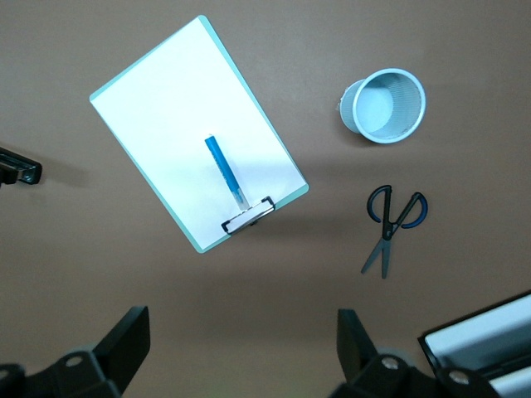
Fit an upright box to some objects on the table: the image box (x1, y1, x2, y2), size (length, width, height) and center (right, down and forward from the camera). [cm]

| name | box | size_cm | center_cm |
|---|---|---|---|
| light blue mesh cup | [339, 68, 426, 143] | [9.5, 8.9, 9.7] | [15.4, -12.6, 44.2] |

